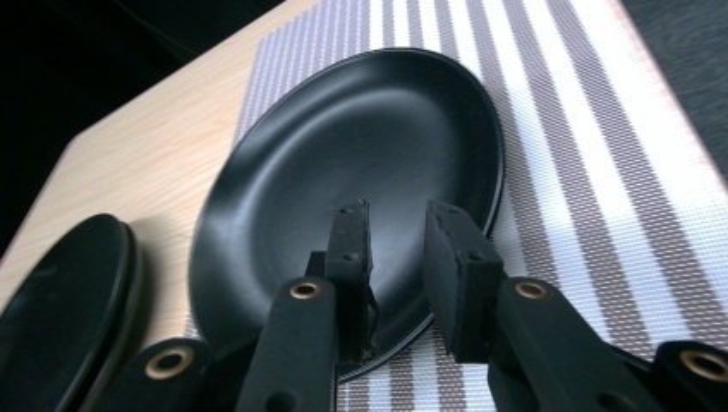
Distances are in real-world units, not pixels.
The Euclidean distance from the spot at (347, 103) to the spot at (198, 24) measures 149 centimetres.
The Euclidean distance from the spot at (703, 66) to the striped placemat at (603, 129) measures 93 centimetres.
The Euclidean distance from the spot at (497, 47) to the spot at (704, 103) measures 83 centimetres.
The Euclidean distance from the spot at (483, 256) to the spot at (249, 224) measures 21 centimetres.
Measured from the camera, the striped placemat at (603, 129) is 17 centimetres away.
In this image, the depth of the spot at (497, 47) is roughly 23 centimetres.
